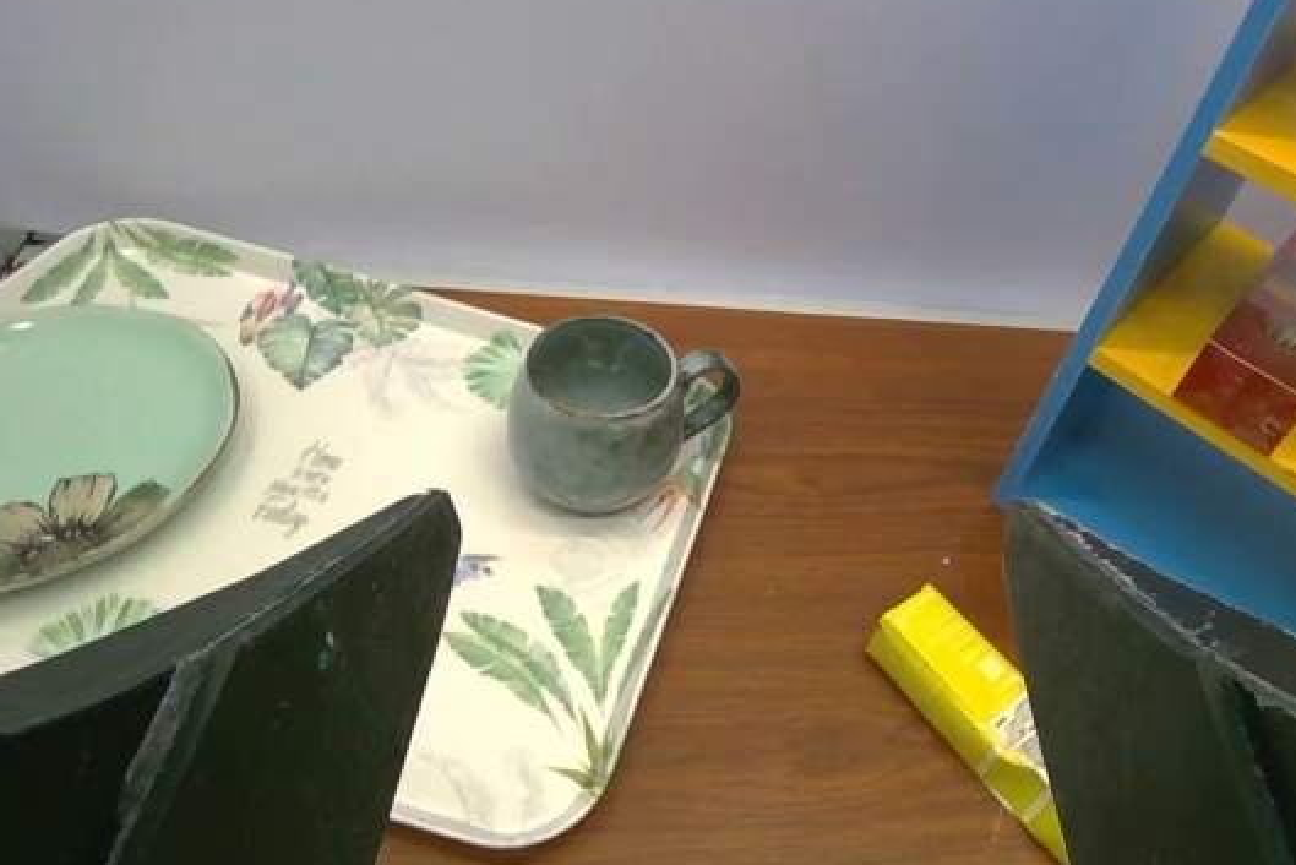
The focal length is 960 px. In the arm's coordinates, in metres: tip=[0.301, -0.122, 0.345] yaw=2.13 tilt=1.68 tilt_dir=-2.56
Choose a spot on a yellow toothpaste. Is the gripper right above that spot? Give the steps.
Yellow toothpaste: pixel (956, 677)
Where the gripper would land: below the picture
Offset right in the picture ≈ 0.151 m
Offset up in the picture ≈ 0.159 m
Picture right, in the arm's axes = (cos(yaw), sin(yaw)) = (cos(2.13), sin(2.13)) = (-0.531, 0.848)
Picture up, in the arm's axes = (-sin(yaw), cos(yaw)) = (-0.848, -0.531)
Move = offset right × picture right + offset up × picture up = 0.151 × (-0.531, 0.848) + 0.159 × (-0.848, -0.531) = (-0.215, 0.044) m
Target = tip + move = (0.301, -0.122) + (-0.215, 0.044) = (0.086, -0.078) m
Length of the move = √((-0.215)² + 0.044²) = 0.219 m
Lined up (within 0.02 m)? 0.219 ≥ 0.02, so no
